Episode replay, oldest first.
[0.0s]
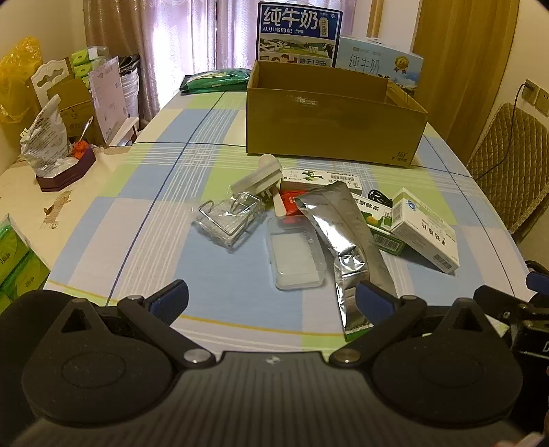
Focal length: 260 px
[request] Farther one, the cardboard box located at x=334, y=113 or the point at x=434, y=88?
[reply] The point at x=434, y=88.
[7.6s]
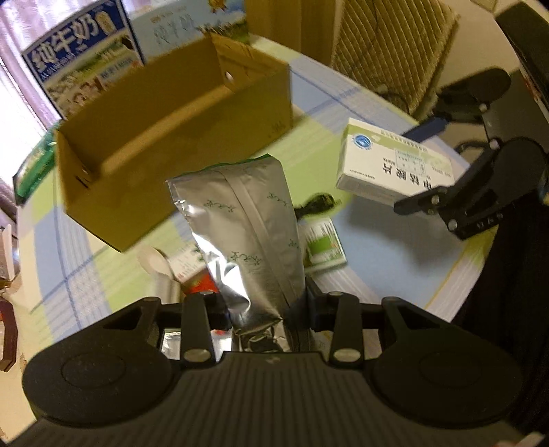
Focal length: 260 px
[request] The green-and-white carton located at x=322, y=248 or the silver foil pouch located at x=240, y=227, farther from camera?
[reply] The green-and-white carton.
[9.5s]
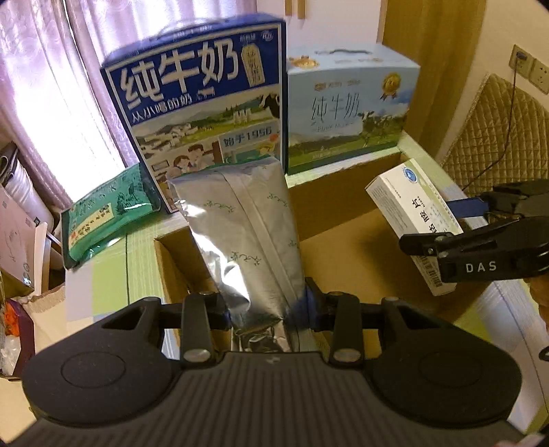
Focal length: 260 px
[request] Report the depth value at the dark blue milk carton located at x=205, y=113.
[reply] Approx. 30.8 cm.
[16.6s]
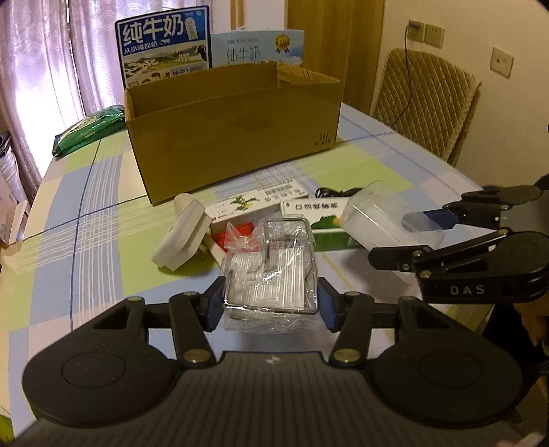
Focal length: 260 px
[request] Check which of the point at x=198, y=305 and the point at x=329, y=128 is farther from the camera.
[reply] The point at x=329, y=128.
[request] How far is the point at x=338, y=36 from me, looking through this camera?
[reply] Approx. 77.7 cm.
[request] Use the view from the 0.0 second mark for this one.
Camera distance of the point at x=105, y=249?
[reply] Approx. 28.9 cm.
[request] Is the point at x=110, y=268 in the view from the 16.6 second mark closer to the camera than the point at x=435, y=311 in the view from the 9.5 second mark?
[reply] Yes.
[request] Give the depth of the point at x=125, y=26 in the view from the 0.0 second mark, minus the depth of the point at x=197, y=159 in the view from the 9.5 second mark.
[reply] 76.1 cm.
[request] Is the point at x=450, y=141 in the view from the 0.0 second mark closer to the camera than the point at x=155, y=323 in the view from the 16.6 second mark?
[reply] No.
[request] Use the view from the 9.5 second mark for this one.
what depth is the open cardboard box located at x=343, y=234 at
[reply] Approx. 39.0 cm.
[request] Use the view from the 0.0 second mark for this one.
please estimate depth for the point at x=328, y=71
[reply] Approx. 51.9 cm.
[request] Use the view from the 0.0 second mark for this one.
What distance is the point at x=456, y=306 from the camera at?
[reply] Approx. 7.1 cm.
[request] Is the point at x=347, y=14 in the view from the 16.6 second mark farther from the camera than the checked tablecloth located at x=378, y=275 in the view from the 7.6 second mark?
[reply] Yes.
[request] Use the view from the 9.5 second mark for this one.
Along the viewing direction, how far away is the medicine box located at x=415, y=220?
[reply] Approx. 18.8 cm.
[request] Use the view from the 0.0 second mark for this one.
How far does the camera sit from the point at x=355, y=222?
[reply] Approx. 27.7 cm.
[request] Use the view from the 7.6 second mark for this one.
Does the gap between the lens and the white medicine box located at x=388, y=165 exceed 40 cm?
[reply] No.
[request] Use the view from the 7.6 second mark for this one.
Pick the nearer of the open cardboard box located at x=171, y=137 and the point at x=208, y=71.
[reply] The open cardboard box located at x=171, y=137.
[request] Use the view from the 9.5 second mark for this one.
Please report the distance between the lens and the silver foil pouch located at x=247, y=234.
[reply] Approx. 12.0 cm.
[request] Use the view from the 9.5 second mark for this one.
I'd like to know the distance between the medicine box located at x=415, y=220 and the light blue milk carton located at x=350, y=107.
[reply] Approx. 27.2 cm.
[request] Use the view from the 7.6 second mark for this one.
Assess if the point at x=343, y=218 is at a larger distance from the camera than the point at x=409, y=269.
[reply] Yes.
